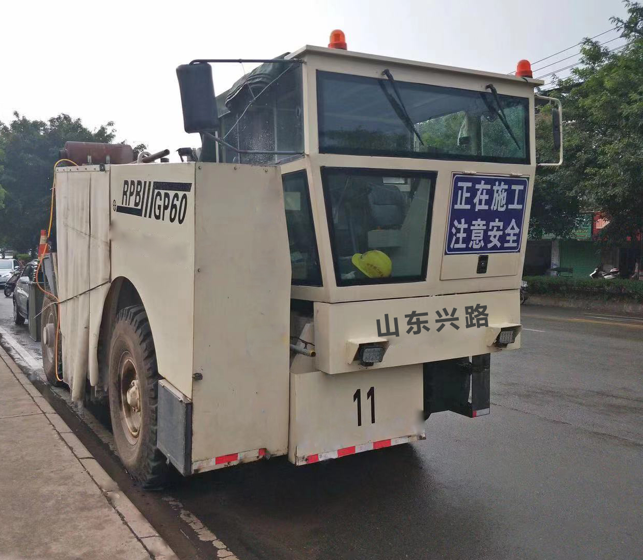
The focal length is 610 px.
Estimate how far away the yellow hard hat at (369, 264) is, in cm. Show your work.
Endpoints: (351, 263), (392, 263)
Actual size ~ 27.1 cm
Size in the image = 392 - 351 = 41 px
Distance from the camera = focal length * actual size / size in the image = 610 * 27.1 / 41 = 403.2 cm
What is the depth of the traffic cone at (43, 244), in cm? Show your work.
Endpoints: (42, 229), (41, 259)
Actual size ~ 35.2 cm
Size in the image = sqrt((42 - 41)**2 + (259 - 229)**2) = 30 px
Distance from the camera = focal length * actual size / size in the image = 610 * 35.2 / 30 = 715.7 cm
